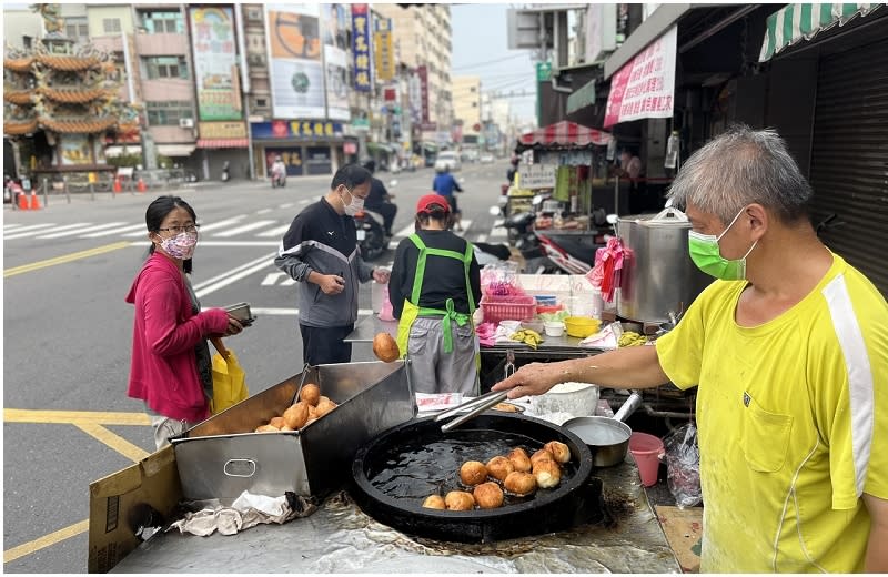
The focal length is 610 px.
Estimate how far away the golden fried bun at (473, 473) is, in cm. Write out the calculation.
Opposite edges: (458, 473), (488, 473)
Actual size ≈ 11.8 cm
Size in the image = 488 - 458 = 30 px
Distance = focal length * actual size / size in the image = 610 * 11.8 / 30 = 239.9 cm
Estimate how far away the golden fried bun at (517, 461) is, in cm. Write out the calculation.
Opposite edges: (519, 447), (519, 471)
Actual size ≈ 10.1 cm
Size in the image = 471 - 447 = 24 px
Distance = focal length * actual size / size in the image = 610 * 10.1 / 24 = 256.7 cm
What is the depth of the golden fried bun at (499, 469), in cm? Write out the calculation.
Opposite edges: (507, 458), (491, 476)
Actual size ≈ 10.3 cm
Size in the image = sqrt((507 - 491)^2 + (476 - 458)^2) = 24 px
Distance = focal length * actual size / size in the image = 610 * 10.3 / 24 = 261.8 cm
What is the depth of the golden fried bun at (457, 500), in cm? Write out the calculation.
Opposite edges: (444, 501), (475, 501)
Actual size ≈ 11.3 cm
Size in the image = 475 - 444 = 31 px
Distance = focal length * actual size / size in the image = 610 * 11.3 / 31 = 222.4 cm
